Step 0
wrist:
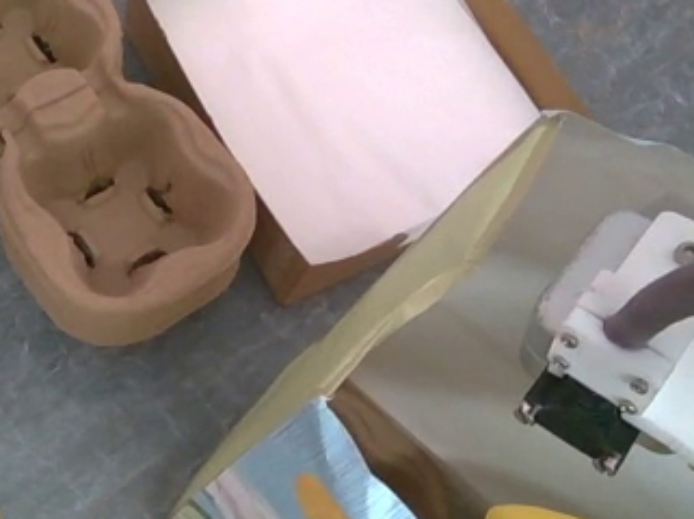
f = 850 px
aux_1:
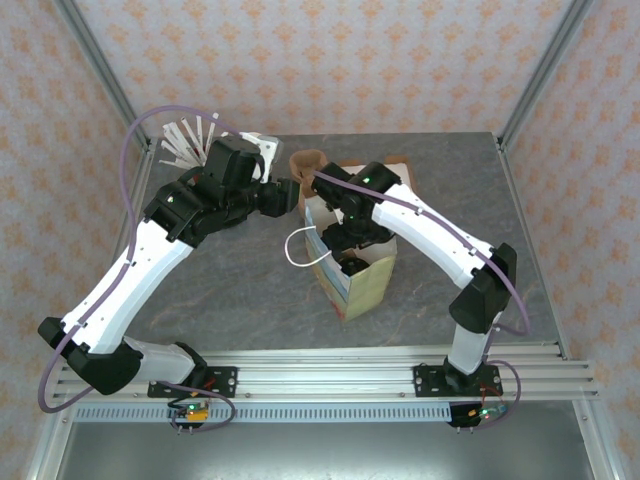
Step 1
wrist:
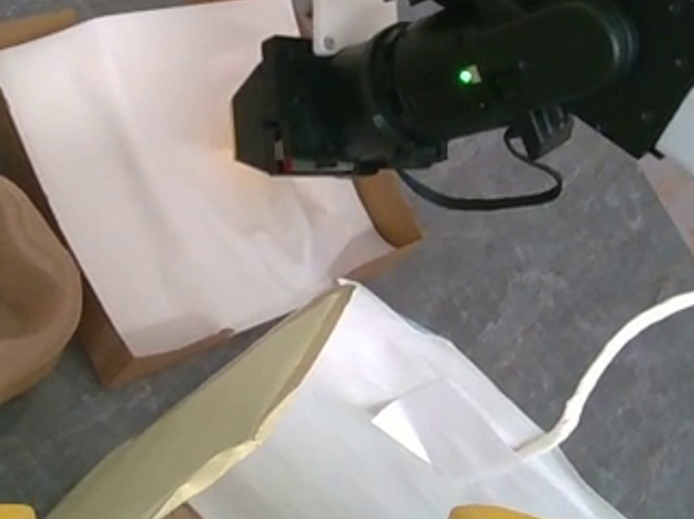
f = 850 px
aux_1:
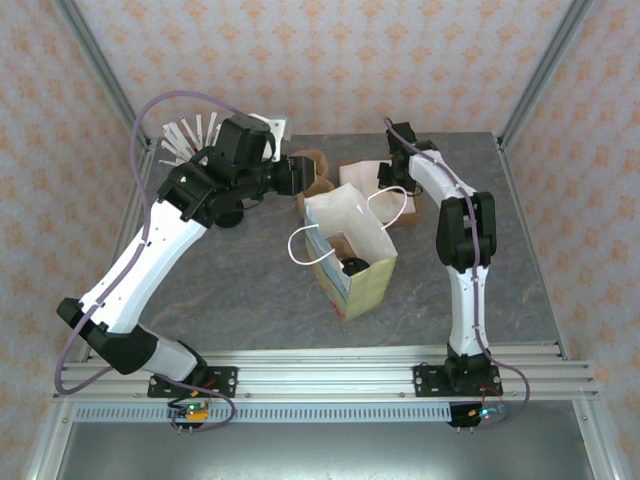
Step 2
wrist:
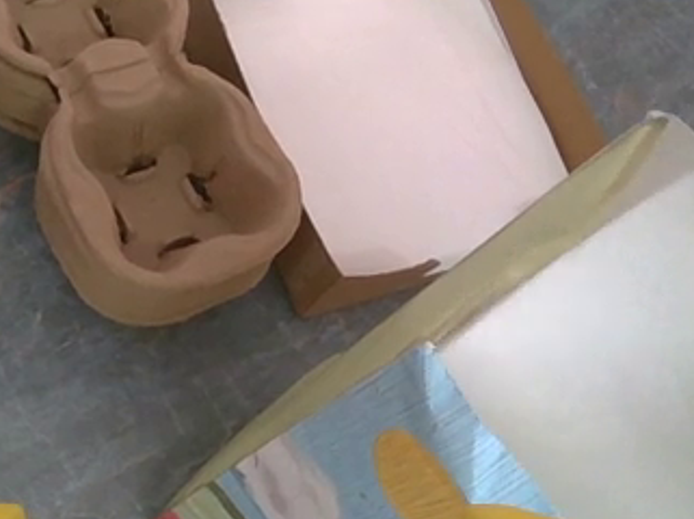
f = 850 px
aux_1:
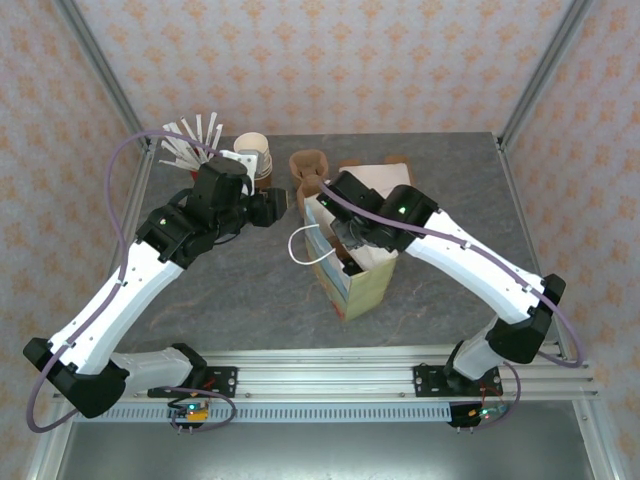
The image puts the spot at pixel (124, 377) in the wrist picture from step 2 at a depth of 16 inches.
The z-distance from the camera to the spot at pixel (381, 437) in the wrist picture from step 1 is 11 inches.
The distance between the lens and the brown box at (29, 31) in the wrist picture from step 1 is 18 inches.
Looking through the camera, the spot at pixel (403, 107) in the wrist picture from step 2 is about 20 inches away.
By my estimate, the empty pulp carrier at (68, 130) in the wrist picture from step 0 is 15 inches from the camera.
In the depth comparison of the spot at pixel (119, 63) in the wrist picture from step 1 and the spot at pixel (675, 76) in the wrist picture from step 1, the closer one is the spot at pixel (675, 76) in the wrist picture from step 1.
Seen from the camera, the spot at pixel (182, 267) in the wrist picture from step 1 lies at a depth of 19 inches.
